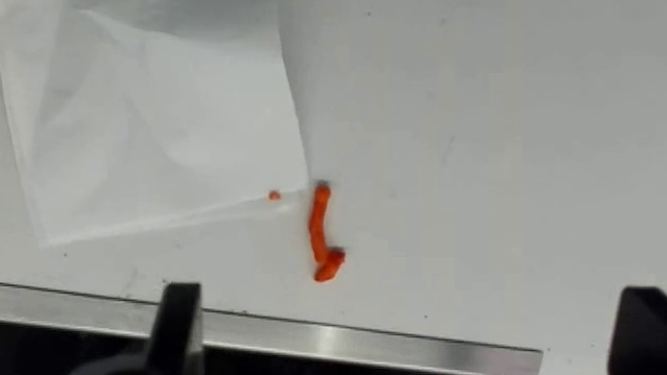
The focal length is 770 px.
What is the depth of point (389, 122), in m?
0.35
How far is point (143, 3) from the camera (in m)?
0.32
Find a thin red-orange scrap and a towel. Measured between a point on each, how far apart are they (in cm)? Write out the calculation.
Thin red-orange scrap: pixel (317, 226), depth ≈ 35.4 cm
Towel: pixel (156, 86), depth ≈ 33.3 cm
Offset in the image plane ≈ 9.4 cm
Depth offset = 35.4 - 33.3 = 2.1 cm
Distance = sqrt(offset in the image plane^2 + depth offset^2) = sqrt(9.4^2 + 2.1^2) = 9.6 cm
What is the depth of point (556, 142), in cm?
35.6
